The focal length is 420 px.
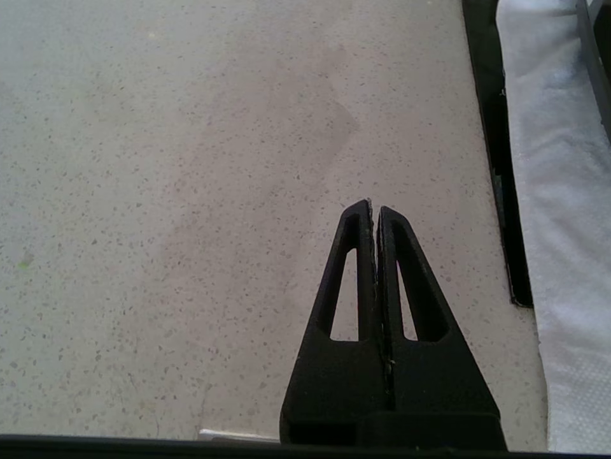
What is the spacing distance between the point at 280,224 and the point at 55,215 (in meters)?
0.19

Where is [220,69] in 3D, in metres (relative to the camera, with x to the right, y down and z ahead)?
(-0.090, -0.170, 0.447)

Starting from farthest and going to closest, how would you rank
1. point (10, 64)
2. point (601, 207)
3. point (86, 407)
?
1. point (10, 64)
2. point (601, 207)
3. point (86, 407)

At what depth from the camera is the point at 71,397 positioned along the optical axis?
27.6cm

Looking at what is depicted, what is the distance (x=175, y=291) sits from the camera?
0.31 meters

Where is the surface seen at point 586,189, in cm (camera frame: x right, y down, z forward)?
(24.3, -3.5, 34.2)

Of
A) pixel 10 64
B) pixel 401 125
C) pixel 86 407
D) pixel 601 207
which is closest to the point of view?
pixel 86 407

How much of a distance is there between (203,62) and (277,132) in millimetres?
134

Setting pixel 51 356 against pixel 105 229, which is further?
pixel 105 229

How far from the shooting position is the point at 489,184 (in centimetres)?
36.0

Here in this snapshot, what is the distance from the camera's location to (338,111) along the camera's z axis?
41.2 cm

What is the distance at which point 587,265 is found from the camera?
0.31m

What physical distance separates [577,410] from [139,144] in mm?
410

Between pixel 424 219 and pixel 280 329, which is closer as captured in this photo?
pixel 280 329

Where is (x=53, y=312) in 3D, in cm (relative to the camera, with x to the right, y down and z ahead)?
(-18.3, 6.0, 30.8)

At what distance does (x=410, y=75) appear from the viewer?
441 millimetres

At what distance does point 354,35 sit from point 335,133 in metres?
0.16

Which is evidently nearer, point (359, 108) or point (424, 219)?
point (424, 219)

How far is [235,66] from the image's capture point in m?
0.45

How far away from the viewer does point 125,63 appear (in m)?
0.45

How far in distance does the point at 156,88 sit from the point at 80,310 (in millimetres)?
238

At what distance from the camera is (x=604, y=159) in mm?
356

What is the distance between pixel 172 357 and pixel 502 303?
24.2 cm
